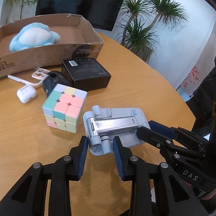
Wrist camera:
I'd like the distance from the camera to the surface at (38, 66). Report lengths in cm. A rough figure will do. -> 23 cm
I'd like the distance from the camera to the grey phone stand at (115, 128). Report lengths in cm. A rough figure will do. -> 13 cm
what is distance of the pastel cube at (65, 109) to the camera
Report lengths in cm. A rough figure will do. -> 14 cm
Okay, the surface at (30, 116) versus the surface at (148, 131): which one's closer to the camera? -> the surface at (148, 131)
